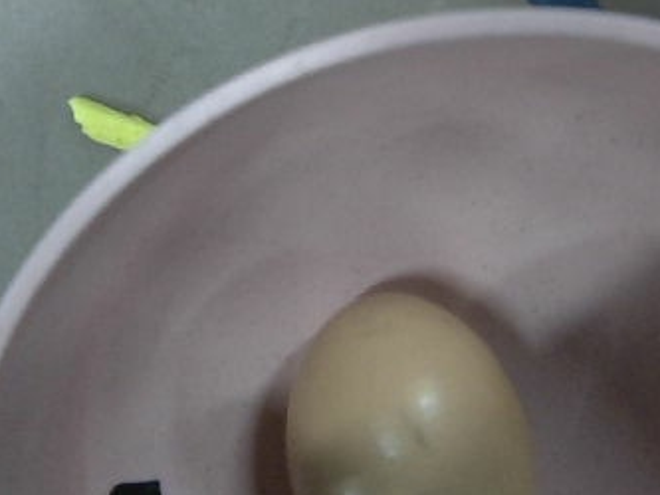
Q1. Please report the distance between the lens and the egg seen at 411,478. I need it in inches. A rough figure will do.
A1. about 6 in

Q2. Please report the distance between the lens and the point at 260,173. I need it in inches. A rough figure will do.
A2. about 6 in

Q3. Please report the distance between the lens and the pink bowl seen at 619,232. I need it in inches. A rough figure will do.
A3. about 7 in

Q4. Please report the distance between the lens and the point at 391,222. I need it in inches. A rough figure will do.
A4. about 7 in

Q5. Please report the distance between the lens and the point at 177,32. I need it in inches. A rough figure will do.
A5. about 7 in

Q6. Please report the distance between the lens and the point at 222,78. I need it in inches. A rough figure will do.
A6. about 7 in

